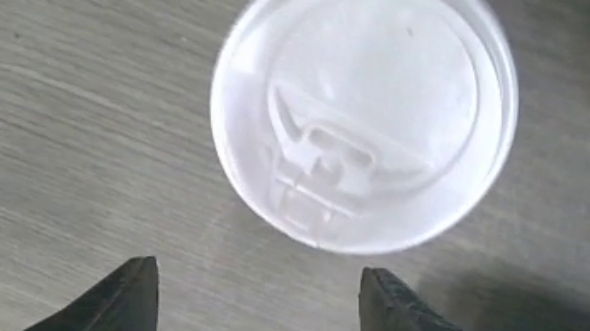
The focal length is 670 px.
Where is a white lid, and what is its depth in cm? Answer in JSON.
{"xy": [364, 84], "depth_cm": 18.3}
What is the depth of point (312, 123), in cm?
19.0
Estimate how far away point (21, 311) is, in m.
0.261
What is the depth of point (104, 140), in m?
0.238
